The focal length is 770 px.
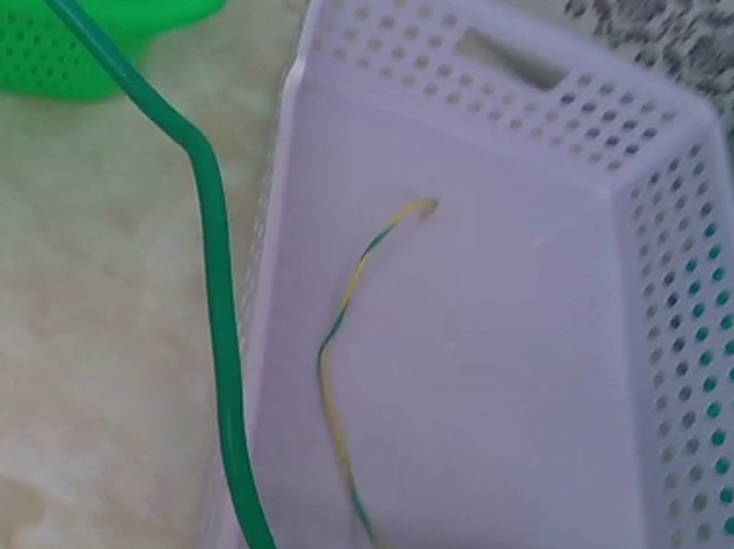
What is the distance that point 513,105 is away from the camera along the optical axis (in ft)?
1.57

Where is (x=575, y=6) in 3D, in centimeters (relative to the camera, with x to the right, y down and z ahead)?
(13.9, -18.0, 55.2)

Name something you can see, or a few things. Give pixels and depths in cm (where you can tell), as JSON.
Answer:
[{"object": "thin dark-green flexible cable", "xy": [212, 233]}, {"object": "lilac perforated plastic basket", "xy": [684, 350], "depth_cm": 42.9}]

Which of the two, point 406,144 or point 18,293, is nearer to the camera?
point 18,293

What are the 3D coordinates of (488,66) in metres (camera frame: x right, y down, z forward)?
(0.068, -0.118, 0.458)

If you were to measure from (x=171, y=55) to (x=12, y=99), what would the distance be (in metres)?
0.10

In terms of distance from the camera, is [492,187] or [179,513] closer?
[179,513]

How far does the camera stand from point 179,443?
31.8cm

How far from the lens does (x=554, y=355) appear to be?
1.439ft

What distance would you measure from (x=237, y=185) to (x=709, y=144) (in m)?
0.27

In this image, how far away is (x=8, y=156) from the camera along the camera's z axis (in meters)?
0.35

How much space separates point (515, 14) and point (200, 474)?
0.971ft

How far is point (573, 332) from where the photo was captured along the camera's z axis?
1.491 feet

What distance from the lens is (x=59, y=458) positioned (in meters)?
0.29

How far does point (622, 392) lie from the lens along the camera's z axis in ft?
1.47

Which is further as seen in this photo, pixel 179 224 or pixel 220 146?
pixel 220 146

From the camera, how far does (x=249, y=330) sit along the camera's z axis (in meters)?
0.28

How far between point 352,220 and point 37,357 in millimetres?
184
